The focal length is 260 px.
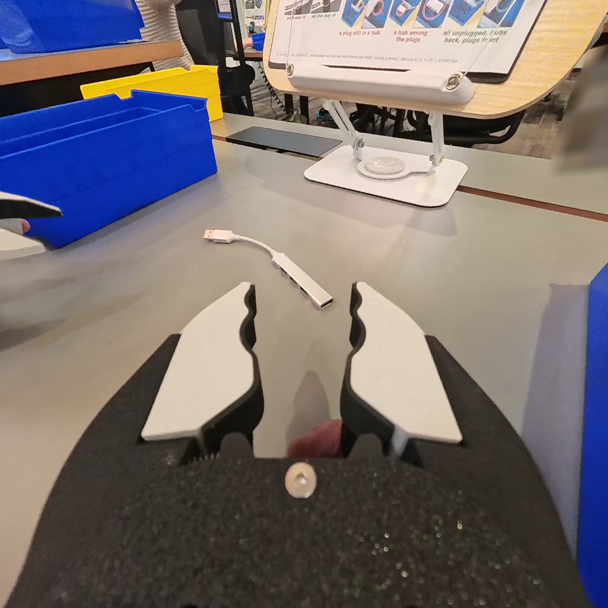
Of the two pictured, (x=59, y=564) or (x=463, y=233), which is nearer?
(x=59, y=564)

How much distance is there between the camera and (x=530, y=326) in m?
0.208

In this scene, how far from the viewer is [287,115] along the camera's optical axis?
2.769 metres

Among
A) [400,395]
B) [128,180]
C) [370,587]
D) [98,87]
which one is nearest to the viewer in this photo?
[370,587]

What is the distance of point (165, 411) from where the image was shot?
0.065 meters

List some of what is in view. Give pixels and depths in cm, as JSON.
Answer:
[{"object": "instruction board", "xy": [411, 49], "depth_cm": 24.8}, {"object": "yellow bin", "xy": [164, 82], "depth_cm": 54.8}, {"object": "white stand", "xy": [388, 171], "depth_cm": 39.3}]

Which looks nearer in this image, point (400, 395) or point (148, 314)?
point (400, 395)

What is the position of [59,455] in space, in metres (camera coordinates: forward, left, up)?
(0.163, 0.157, -0.097)

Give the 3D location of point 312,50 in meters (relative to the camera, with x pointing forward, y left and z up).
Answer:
(0.303, -0.010, 0.301)

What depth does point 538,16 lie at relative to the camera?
7.87 inches

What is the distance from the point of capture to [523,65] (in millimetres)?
210

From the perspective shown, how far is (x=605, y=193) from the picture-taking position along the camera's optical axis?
335 millimetres

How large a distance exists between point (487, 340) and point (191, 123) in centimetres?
46.0

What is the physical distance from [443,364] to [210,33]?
1.736 m

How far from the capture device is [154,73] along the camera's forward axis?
0.605 metres

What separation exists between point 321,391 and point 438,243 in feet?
0.712

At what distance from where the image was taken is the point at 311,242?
30.2cm

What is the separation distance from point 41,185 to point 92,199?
4.9 cm
